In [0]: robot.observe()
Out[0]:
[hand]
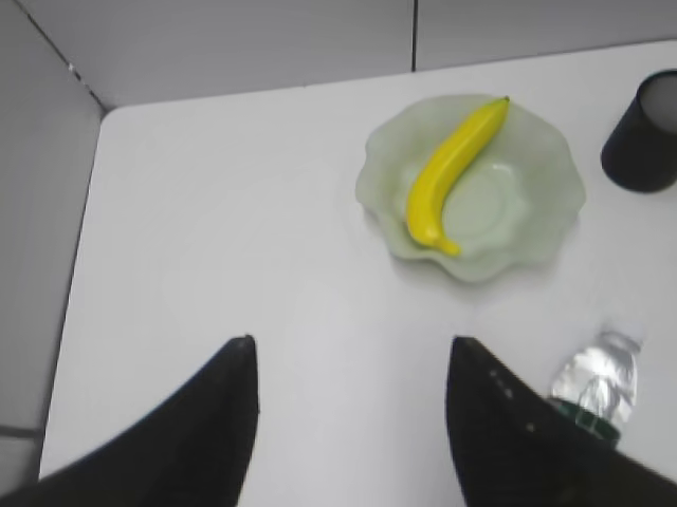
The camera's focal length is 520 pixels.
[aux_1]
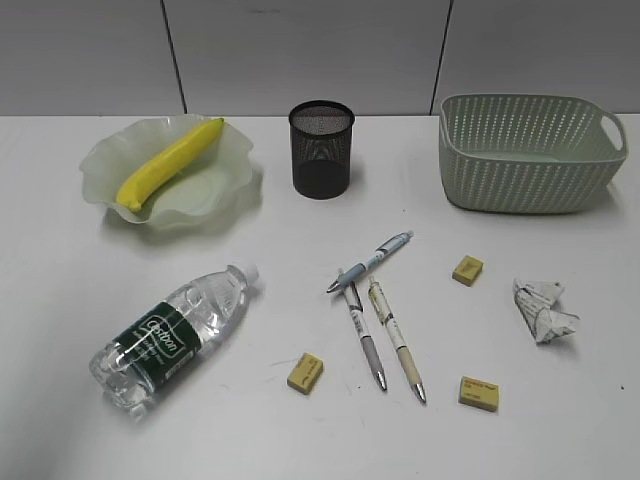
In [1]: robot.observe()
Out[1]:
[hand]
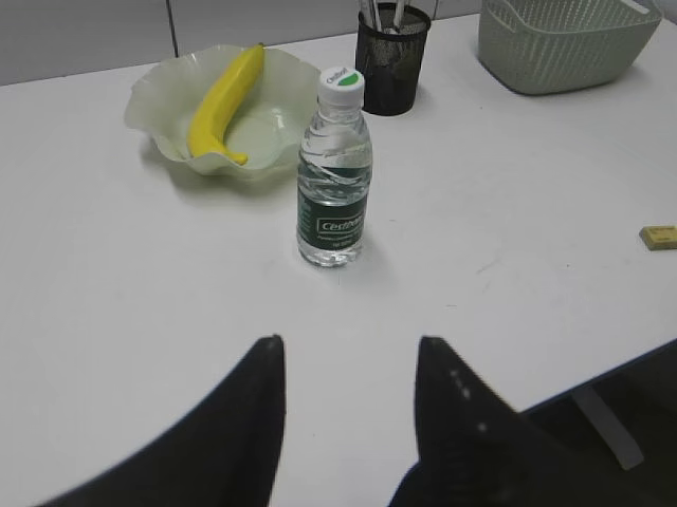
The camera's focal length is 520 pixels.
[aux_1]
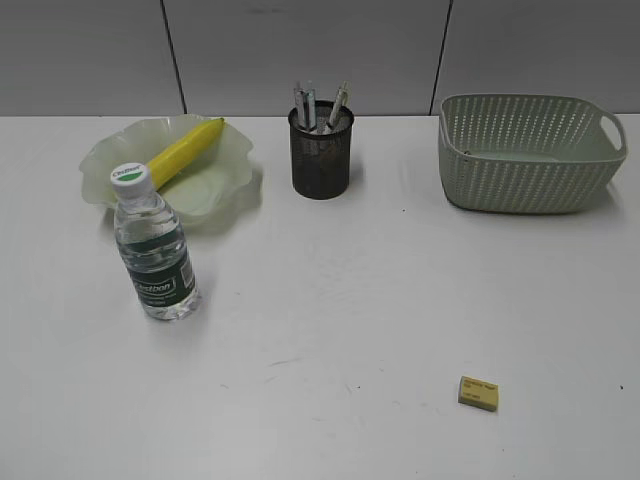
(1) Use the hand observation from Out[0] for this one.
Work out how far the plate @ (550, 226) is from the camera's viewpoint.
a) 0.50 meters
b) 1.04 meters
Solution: a) 0.50 meters
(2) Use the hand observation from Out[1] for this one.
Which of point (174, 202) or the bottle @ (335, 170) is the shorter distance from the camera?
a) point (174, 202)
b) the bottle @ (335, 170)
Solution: b) the bottle @ (335, 170)
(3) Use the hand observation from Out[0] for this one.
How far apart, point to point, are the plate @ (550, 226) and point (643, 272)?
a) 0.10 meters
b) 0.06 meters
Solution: a) 0.10 meters
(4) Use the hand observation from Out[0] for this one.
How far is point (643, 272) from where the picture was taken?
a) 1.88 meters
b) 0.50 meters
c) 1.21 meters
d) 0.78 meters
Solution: b) 0.50 meters
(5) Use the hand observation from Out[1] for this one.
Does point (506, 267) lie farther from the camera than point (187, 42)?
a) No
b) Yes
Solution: a) No
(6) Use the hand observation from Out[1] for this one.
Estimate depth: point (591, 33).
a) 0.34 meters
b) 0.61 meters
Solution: b) 0.61 meters
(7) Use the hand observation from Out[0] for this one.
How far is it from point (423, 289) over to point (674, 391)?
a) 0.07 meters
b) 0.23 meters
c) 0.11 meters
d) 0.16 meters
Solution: b) 0.23 meters
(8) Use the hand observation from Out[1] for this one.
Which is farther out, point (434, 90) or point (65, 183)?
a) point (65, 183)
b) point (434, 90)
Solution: b) point (434, 90)
